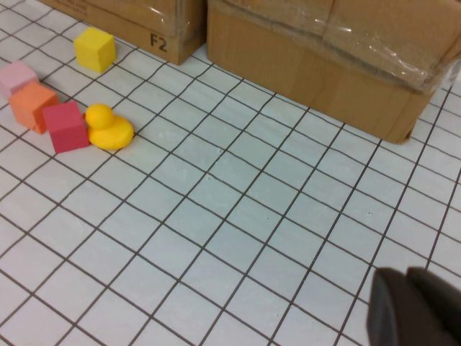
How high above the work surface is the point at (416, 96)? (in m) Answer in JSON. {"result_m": 0.081}
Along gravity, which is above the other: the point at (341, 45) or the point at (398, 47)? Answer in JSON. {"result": "point at (398, 47)"}
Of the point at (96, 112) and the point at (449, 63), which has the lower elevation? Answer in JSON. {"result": "point at (96, 112)"}
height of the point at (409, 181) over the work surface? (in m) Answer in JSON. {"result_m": 0.000}
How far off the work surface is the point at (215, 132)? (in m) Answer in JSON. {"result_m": 0.000}
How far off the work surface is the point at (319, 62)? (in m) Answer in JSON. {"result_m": 0.075}
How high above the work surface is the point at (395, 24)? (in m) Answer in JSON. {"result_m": 0.149}
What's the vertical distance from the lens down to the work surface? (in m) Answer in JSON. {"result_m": 0.367}
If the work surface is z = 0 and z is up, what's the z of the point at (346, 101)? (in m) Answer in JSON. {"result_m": 0.036}
